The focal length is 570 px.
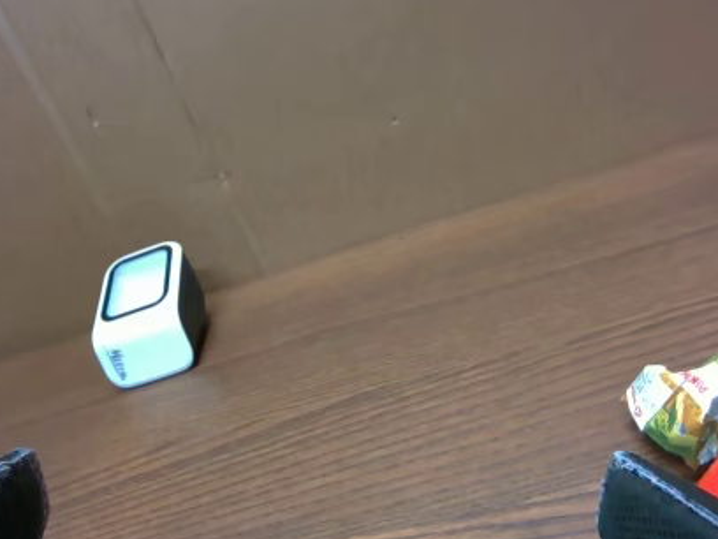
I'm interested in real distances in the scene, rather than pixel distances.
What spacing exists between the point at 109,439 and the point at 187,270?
17.9cm

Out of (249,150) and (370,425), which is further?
(249,150)

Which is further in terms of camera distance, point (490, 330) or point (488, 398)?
point (490, 330)

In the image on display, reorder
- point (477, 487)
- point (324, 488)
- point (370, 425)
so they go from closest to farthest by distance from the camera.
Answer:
point (477, 487)
point (324, 488)
point (370, 425)

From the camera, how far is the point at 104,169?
61.6cm

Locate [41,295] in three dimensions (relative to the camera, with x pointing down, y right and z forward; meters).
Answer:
(0.032, -0.400, 0.690)

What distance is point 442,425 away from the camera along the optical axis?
0.361 m

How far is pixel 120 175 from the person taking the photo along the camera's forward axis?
61.9cm

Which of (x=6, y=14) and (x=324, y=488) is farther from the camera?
(x=6, y=14)

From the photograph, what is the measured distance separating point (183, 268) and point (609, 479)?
1.693ft

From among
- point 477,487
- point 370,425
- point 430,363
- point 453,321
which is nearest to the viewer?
point 477,487

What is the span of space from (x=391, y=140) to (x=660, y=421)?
0.403m

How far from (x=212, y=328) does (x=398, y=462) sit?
1.009ft

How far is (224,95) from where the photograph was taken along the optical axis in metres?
0.581

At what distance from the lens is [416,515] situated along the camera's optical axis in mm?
307

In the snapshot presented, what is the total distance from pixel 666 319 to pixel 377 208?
328 mm

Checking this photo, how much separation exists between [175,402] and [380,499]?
9.34 inches

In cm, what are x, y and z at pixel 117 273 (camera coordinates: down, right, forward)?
(0.5, -25.0, 57.2)

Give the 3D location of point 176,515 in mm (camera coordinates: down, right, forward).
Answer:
(160, -119, 363)

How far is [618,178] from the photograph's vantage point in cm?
57.6

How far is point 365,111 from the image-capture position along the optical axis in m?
0.589

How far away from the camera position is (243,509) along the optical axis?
0.350 m

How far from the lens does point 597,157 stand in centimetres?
61.0
